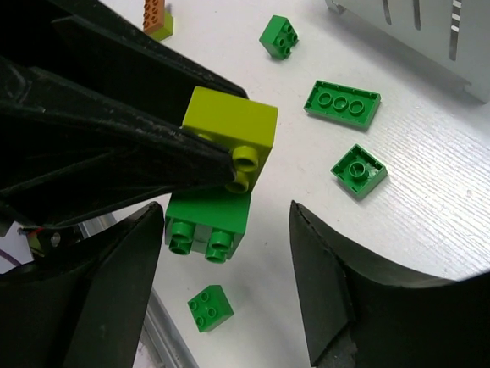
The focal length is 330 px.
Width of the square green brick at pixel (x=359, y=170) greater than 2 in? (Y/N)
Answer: N.
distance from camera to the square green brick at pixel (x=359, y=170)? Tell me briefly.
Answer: I'd estimate 11.2 in.
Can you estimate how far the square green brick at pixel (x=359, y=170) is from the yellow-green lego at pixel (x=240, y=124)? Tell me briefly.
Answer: That's roughly 7.9 in.
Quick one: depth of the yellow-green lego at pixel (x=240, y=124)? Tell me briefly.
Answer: Close to 4.4 in.
